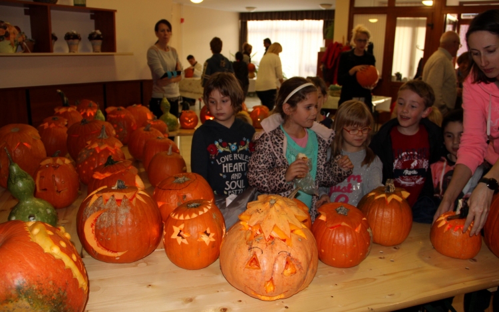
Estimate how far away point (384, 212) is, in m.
1.85
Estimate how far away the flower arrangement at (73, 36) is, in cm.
501.6
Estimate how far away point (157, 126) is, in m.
3.69
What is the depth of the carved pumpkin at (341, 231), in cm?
164.8
